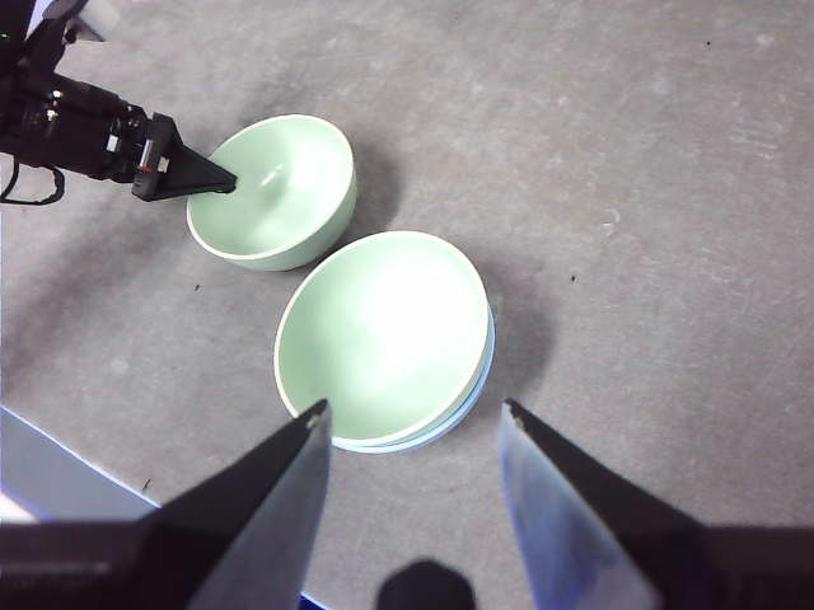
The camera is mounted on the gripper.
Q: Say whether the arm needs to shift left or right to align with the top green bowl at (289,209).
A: left
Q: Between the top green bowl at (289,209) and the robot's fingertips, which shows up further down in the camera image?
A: the robot's fingertips
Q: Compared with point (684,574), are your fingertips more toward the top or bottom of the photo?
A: top
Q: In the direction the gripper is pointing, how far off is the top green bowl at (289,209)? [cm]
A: 37 cm
